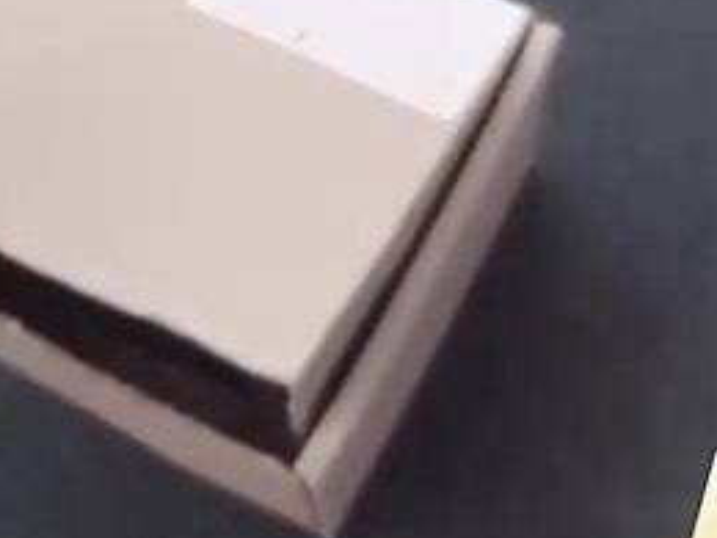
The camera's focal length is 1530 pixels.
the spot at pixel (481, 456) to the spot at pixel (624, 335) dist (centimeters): 5.4
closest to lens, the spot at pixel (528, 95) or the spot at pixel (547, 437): spot at pixel (528, 95)
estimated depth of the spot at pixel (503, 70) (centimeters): 35.6
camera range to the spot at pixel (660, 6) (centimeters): 46.1
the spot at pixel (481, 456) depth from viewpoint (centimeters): 41.8
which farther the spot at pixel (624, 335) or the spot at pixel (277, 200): spot at pixel (624, 335)
